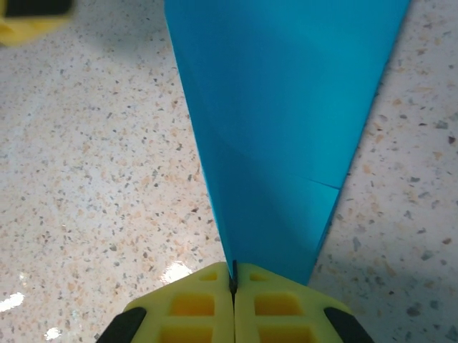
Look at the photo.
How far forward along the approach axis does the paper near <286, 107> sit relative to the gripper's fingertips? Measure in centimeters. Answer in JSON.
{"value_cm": 4.5}
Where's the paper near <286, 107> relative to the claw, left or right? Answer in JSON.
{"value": "right"}
